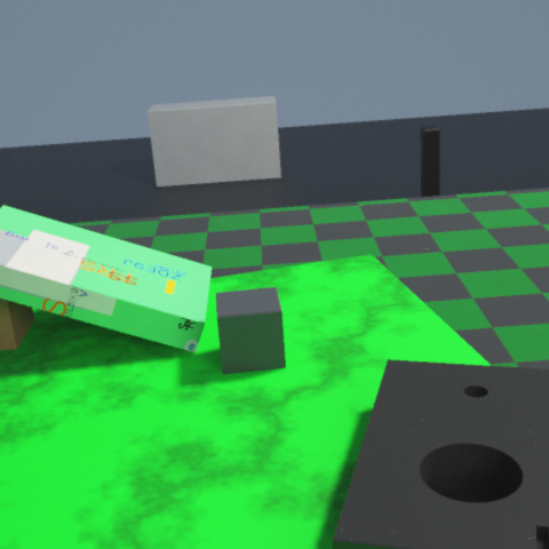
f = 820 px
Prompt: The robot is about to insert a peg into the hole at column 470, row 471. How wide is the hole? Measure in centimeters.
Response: 4.1

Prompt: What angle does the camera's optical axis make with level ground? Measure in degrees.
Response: 21

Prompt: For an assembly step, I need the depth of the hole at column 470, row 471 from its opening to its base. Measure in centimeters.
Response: 2.3

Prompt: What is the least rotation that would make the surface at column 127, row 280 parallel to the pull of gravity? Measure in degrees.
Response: 68

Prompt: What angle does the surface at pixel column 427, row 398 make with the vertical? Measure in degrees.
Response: 90

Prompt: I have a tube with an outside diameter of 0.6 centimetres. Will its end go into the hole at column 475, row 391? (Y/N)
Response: Y

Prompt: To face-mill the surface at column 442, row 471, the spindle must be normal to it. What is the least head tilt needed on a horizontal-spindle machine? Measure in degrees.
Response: 0

